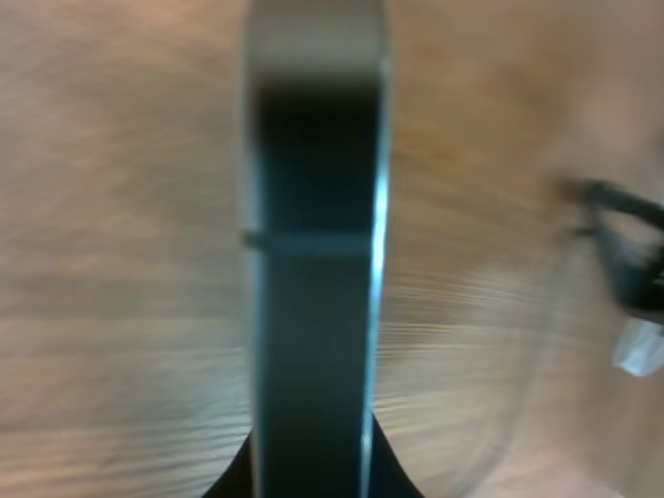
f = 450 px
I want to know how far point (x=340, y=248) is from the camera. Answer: 5.0 cm, roughly.
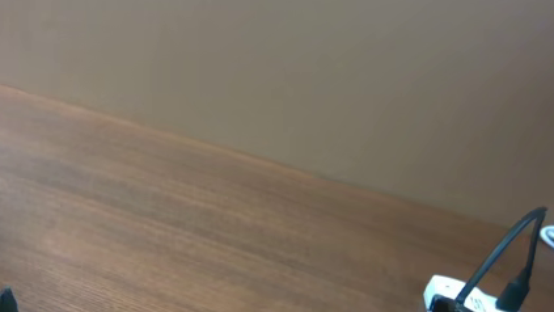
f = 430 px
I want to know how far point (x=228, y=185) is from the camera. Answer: 53.2 cm, roughly.
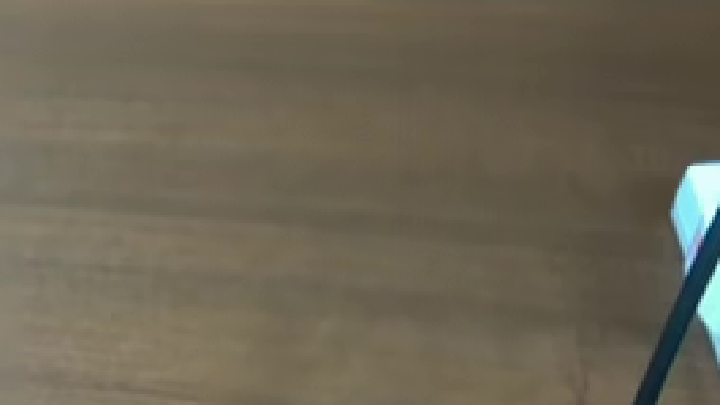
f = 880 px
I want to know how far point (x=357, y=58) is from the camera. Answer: 49.7 cm, roughly.
